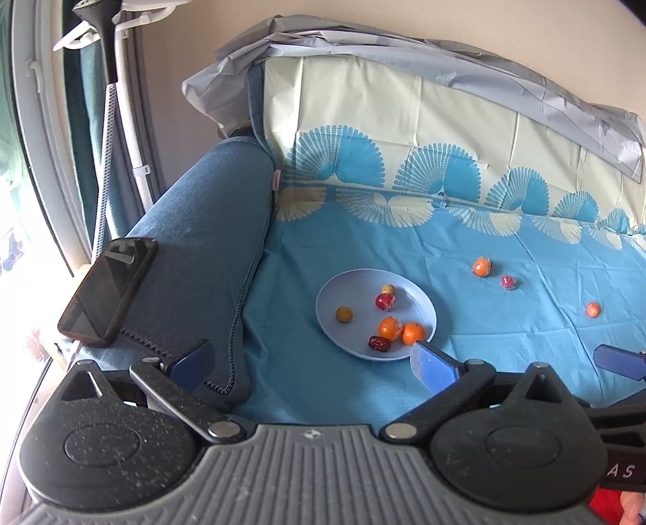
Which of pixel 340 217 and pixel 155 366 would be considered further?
pixel 340 217

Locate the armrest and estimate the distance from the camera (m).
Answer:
[198, 259], 0.366 m

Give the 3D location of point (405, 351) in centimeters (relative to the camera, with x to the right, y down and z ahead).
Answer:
(13.5, 12.2, 42.4)

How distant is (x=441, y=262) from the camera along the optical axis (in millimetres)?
607

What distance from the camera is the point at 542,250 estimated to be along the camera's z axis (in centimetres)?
64.6

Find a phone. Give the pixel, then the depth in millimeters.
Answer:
(108, 291), 268 millimeters

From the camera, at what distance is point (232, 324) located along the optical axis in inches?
15.85

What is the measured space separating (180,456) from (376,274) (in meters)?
0.512

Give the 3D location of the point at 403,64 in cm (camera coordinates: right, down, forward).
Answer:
(22.0, -51.1, 59.7)

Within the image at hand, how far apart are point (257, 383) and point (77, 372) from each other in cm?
30.2

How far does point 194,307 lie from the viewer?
321 millimetres

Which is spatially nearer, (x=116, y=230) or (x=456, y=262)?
(x=456, y=262)

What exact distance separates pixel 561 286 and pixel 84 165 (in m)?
1.333

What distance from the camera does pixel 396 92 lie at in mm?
653

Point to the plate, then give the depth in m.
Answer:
[424,301], 0.490 m

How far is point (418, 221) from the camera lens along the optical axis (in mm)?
728

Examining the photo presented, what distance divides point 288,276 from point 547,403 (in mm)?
512

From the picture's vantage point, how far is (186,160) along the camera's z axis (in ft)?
3.147

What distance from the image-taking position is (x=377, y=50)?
585mm

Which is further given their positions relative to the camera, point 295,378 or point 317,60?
point 317,60

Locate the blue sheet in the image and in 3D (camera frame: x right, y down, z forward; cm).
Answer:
[363, 250], at (10.4, -3.9, 63.0)
